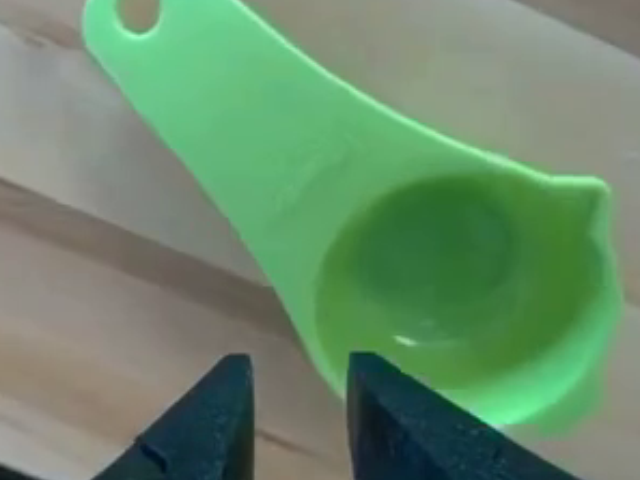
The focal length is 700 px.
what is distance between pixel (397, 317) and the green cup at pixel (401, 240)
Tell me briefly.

Straight line: 1.9 centimeters.

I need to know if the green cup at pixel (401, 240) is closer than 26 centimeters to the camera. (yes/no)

Yes

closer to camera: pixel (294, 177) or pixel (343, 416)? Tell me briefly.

I'd say pixel (294, 177).

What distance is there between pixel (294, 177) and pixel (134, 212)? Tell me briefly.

About 6.0 centimeters.

